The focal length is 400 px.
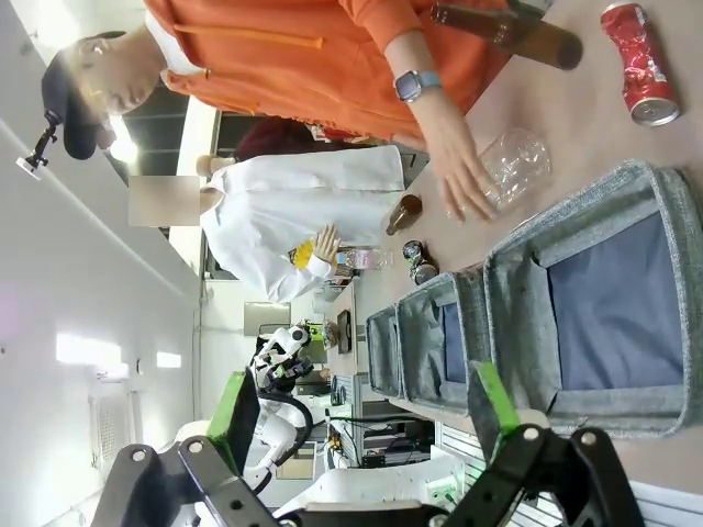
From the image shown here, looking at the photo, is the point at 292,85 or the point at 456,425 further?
the point at 456,425

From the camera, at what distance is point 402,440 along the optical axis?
8.244 feet

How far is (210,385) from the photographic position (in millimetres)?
5072

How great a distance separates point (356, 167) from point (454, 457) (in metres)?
0.979

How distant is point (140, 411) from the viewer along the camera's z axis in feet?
10.151

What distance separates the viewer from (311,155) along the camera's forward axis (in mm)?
1315

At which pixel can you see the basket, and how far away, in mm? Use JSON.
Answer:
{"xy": [670, 235], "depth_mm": 221}

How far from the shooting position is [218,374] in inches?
201.14

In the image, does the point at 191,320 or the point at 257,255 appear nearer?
the point at 257,255

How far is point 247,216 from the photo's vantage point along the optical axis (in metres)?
1.260

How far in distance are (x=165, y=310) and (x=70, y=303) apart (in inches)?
78.67

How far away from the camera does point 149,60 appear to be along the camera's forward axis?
0.555 meters

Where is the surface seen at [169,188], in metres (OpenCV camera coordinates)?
(-0.701, -0.320, 1.391)

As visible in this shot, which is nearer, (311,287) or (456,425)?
(456,425)

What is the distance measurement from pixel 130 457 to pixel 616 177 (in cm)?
36.4

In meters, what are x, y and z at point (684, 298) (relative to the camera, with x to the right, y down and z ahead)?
(0.236, 0.019, 0.209)

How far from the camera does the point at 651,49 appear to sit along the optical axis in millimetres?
251

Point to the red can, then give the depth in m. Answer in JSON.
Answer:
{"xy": [639, 60], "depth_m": 0.262}

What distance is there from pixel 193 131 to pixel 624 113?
22.003ft
